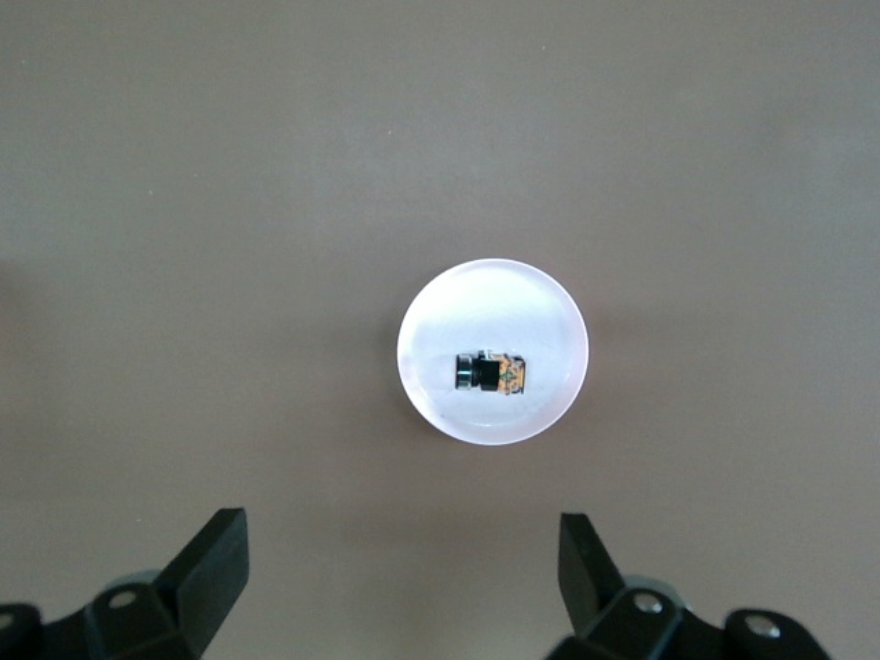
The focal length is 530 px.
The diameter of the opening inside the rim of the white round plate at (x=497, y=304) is 0.171 metres.
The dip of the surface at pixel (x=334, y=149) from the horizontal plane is 0°.
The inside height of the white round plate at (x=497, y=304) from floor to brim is 0.010 metres.
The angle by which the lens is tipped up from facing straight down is 9°.
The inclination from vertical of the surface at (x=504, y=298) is 87°.
